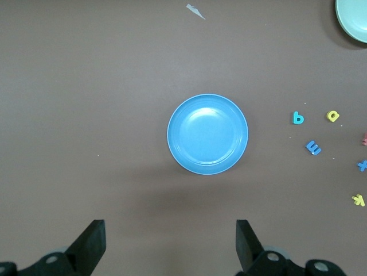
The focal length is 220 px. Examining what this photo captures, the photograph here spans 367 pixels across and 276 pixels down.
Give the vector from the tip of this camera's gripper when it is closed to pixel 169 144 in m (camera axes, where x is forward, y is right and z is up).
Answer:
(0.376, -0.028, 0.052)

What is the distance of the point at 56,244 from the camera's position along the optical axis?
59.8 centimetres

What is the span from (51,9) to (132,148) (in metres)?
0.381

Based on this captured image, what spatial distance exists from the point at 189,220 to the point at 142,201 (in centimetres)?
13.7

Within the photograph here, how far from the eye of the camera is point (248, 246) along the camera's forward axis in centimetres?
12.0

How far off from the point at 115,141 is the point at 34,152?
0.210 metres

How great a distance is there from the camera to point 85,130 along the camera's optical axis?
1.840 feet

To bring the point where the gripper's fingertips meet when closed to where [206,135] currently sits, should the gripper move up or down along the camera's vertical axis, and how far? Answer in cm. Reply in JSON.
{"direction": "up", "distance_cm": 7.5}

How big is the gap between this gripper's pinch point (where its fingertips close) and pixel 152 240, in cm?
48.7

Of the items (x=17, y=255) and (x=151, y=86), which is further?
(x=17, y=255)

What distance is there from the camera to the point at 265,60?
543mm

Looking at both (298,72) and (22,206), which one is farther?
(22,206)

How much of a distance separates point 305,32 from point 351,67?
14.6 centimetres

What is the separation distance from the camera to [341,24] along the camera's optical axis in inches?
20.26

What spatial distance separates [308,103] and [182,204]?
1.357 feet

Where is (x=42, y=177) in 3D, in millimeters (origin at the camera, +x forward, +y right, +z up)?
(575, -372, -96)

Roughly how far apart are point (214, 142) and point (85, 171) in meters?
0.340

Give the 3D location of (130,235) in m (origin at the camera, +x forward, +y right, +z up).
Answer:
(0.596, -0.148, -0.255)

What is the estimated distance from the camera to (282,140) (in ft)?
1.863

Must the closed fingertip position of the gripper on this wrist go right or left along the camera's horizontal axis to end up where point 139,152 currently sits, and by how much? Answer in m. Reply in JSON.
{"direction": "left", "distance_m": 0.106}

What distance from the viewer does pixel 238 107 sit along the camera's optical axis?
557 millimetres

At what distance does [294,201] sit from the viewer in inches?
23.14

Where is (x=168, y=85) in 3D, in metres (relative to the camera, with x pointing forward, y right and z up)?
(0.549, -0.042, 0.137)

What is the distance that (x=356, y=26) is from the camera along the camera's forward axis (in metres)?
0.524

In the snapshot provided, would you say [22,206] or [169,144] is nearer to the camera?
[169,144]
